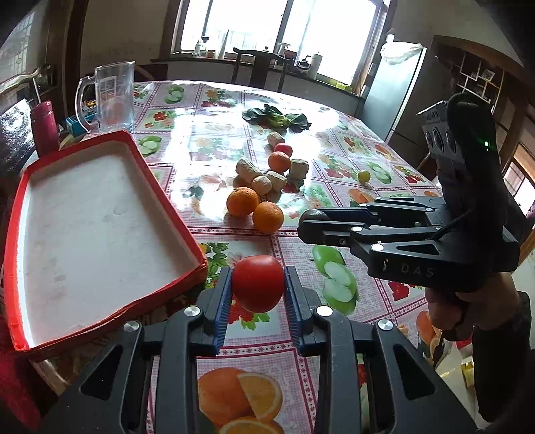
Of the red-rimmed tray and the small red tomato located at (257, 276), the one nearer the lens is the small red tomato.
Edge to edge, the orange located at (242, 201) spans 1.4 inches.
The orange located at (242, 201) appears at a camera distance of 8.7 inches.
